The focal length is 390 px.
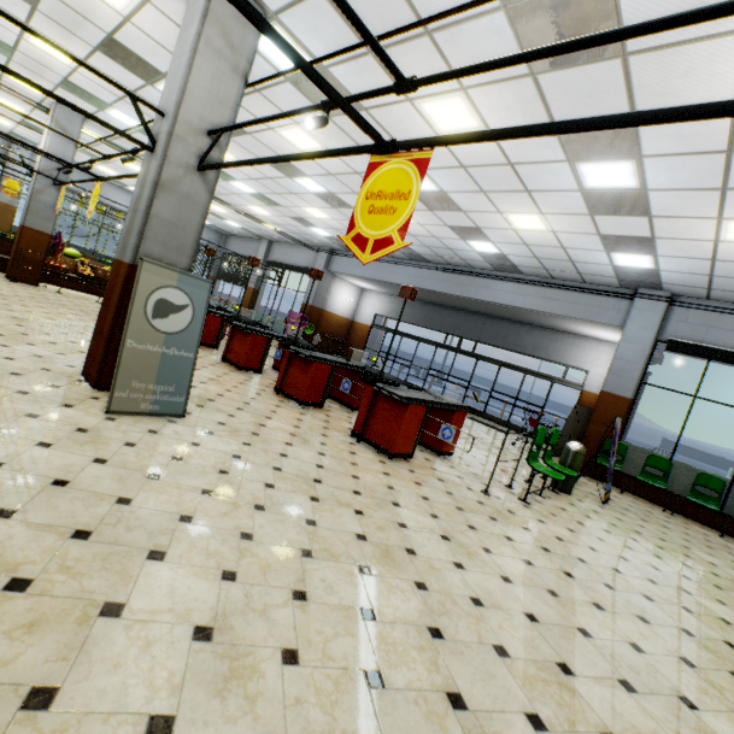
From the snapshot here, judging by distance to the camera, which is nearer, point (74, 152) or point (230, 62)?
point (230, 62)

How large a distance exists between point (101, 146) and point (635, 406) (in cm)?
2085

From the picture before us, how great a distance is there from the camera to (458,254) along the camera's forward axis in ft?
40.1

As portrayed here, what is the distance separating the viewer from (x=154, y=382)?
4.31 metres

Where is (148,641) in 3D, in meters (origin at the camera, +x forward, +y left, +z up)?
(1.75, 0.99, -1.24)

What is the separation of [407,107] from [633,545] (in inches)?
280

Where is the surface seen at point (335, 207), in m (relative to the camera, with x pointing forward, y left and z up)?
(11.49, 0.96, 4.79)

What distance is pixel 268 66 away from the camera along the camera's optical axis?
5.69m

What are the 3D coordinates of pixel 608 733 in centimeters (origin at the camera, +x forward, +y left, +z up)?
(214, -129, -197)

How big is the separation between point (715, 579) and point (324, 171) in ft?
33.1

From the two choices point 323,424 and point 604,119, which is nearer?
point 604,119

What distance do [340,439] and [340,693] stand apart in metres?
4.15

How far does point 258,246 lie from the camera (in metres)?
21.9

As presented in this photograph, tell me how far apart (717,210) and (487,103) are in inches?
151

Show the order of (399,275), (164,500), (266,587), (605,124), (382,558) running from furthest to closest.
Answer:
(399,275) > (382,558) > (164,500) > (266,587) > (605,124)

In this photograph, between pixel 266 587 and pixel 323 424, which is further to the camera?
pixel 323 424

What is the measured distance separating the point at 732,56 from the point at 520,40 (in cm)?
185

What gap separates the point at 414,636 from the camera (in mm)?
2351

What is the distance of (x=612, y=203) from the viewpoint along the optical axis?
6423mm

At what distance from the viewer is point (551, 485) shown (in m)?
7.03

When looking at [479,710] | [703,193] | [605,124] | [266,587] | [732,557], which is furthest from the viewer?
[732,557]

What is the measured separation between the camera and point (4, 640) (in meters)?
1.55

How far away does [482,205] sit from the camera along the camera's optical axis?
26.6 ft
